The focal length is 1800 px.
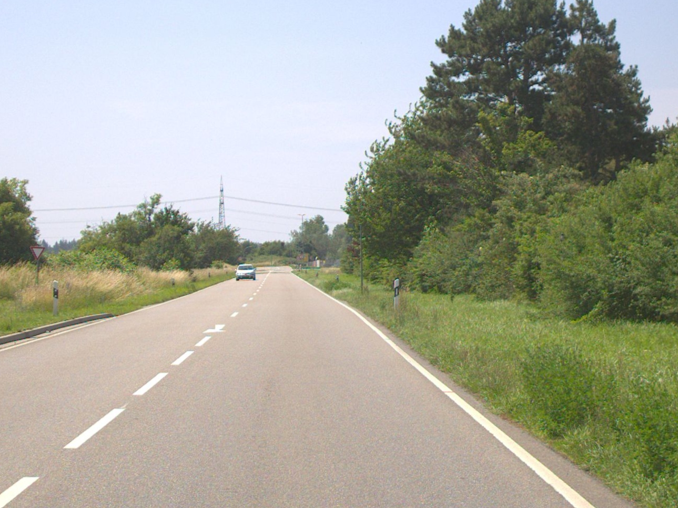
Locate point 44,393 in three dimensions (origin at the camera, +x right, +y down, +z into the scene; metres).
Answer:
(-3.46, 1.64, 21.14)

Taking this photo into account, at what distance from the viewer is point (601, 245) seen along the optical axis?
38.5 m

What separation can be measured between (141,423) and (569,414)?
4060 millimetres

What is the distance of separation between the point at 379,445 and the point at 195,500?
3495 mm

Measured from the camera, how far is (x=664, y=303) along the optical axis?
34393 mm

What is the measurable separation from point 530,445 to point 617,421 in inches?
51.4

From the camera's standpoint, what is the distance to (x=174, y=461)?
1375 centimetres

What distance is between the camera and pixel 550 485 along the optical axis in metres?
12.0

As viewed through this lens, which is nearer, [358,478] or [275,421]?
[358,478]

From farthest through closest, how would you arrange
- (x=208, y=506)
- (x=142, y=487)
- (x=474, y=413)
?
(x=474, y=413) → (x=142, y=487) → (x=208, y=506)

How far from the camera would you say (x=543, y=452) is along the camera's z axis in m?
14.2

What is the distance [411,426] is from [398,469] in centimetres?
338

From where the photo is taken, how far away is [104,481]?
487 inches

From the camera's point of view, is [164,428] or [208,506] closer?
[208,506]

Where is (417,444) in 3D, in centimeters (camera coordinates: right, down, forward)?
(66, 157, 1495)

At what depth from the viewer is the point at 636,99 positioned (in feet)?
234

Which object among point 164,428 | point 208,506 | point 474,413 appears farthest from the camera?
point 474,413

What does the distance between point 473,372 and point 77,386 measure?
203 inches

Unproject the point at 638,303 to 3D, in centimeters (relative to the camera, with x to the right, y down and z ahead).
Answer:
(617, 103, 3726)

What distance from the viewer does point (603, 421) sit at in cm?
1484

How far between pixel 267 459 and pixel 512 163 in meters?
62.3

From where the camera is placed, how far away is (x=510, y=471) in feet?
42.4

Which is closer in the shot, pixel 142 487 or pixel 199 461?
pixel 142 487
